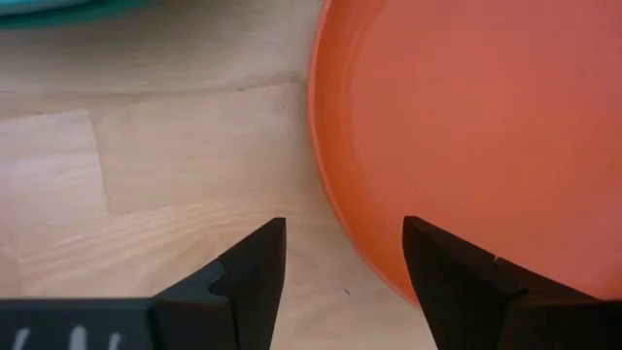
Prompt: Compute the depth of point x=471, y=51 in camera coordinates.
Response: 15.2 centimeters

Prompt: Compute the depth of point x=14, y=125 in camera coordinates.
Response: 12.9 centimeters

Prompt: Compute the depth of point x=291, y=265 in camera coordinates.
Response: 14.8 centimeters

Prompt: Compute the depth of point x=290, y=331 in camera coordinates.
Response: 14.9 centimeters

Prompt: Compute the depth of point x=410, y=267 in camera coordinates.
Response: 9.6 centimeters

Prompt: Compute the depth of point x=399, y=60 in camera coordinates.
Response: 14.6 centimeters

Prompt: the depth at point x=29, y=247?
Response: 13.2 centimeters

